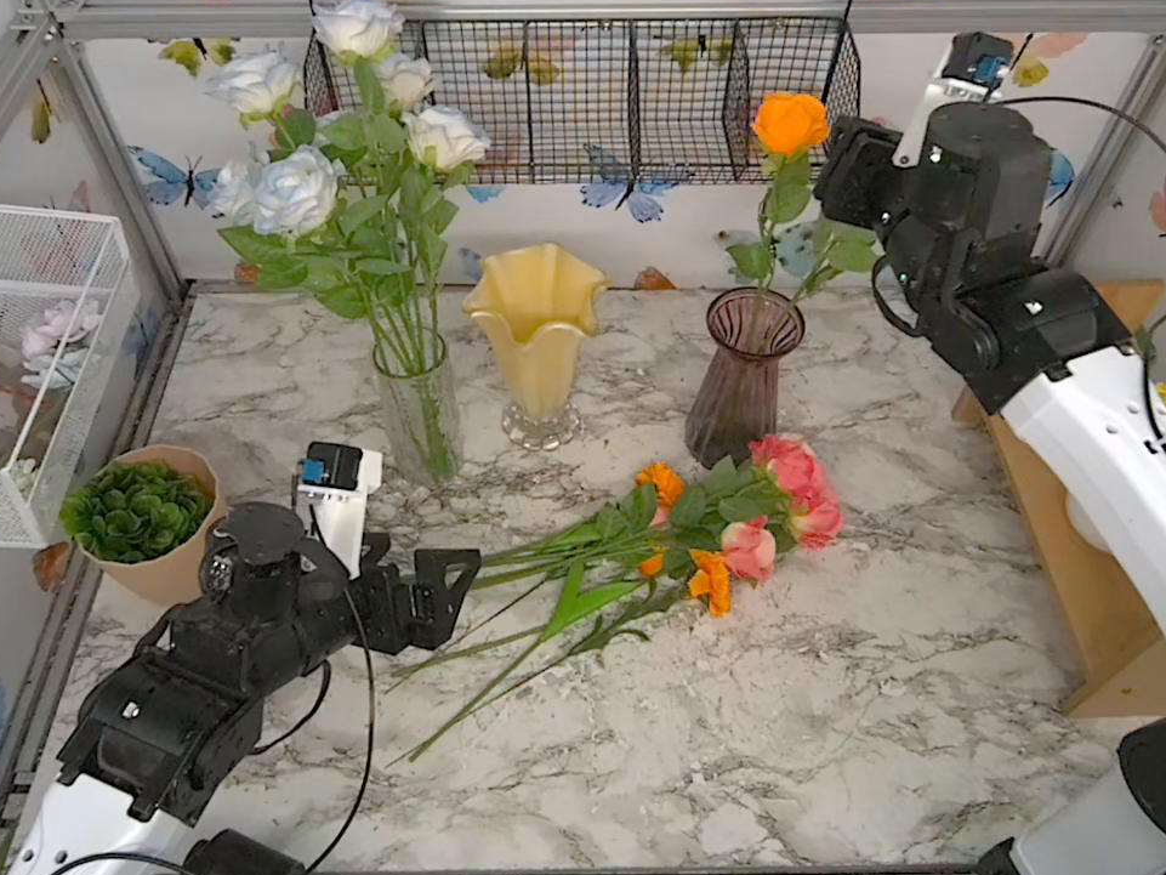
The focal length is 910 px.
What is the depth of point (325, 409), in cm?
111.0
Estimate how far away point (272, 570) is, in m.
0.532
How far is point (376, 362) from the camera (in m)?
0.912
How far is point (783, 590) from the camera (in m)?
0.955
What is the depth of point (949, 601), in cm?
95.4
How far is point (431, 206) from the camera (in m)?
0.819
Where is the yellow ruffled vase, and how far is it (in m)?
(538, 304), 0.989 m
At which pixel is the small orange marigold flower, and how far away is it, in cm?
(666, 479), 99.9 cm
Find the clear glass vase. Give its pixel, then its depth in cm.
(410, 363), 94.6 cm
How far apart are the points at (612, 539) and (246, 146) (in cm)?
51.9
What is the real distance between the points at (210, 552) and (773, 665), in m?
0.597
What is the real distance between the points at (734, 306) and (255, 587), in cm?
57.8
